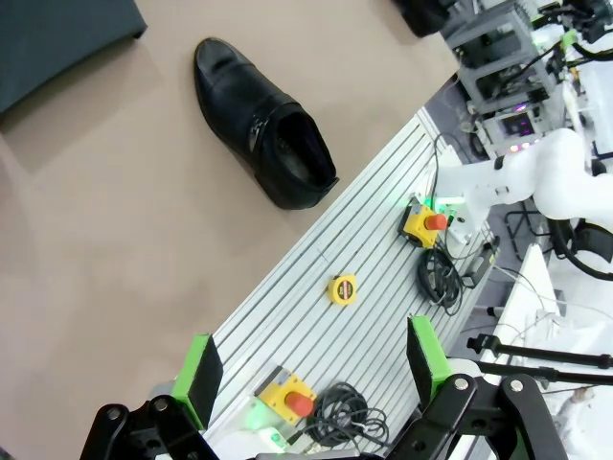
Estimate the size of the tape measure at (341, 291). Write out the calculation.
Actual size ~ 6.0 cm
Opposite edges: (341, 275), (341, 305)
Apparent size = 305 - 275 = 30 px
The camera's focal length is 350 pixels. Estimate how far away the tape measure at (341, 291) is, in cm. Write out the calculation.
Depth = focal length * actual size / apparent size = 350 * 6.0 / 30 = 70.0 cm
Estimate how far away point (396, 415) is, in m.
0.792
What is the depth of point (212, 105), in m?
0.420
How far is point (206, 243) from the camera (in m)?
0.434
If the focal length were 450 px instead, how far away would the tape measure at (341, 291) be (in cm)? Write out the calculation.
Depth = focal length * actual size / apparent size = 450 * 6.0 / 30 = 90.0 cm
